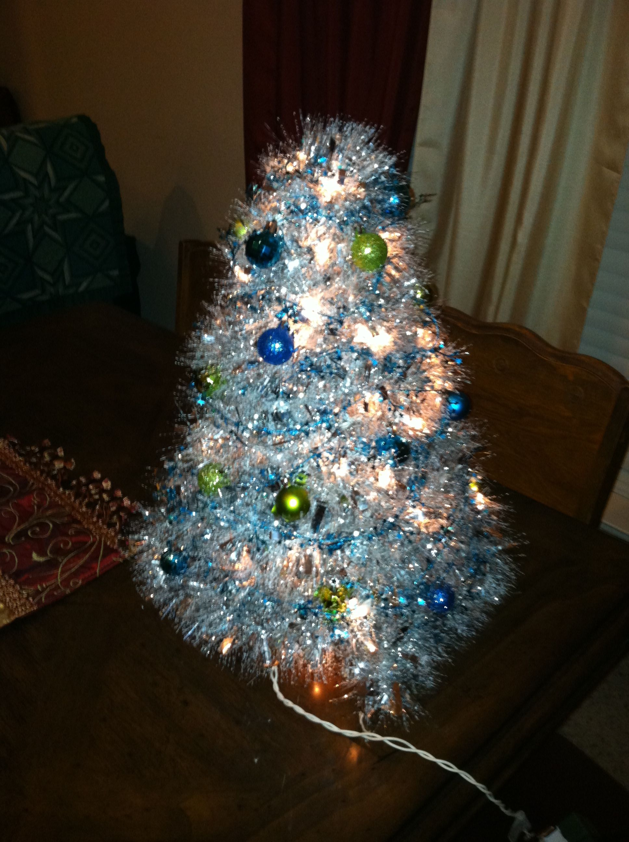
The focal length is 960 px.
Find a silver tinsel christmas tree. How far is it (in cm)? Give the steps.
Position in the image: (326, 444)
Opposite edges: (317, 124), (343, 692)
Size in pixels = √((343 − 317)² + (692 − 124)²) = 569 px
Actual size ≈ 45.4 cm
Distance = focal length × actual size ÷ size in pixels = 960 × 45.4 ÷ 569 = 76.6 cm
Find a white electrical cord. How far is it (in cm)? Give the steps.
Position in the image: (399, 747)
Opposite edges: (273, 686), (525, 818)
Size in pixels = √((525 − 273)² + (818 − 686)²) = 284 px
Actual size ≈ 20.8 cm
Distance = focal length × actual size ÷ size in pixels = 960 × 20.8 ÷ 284 = 70.3 cm
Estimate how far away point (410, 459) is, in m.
0.770
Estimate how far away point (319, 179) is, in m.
0.760
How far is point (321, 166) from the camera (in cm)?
76.7
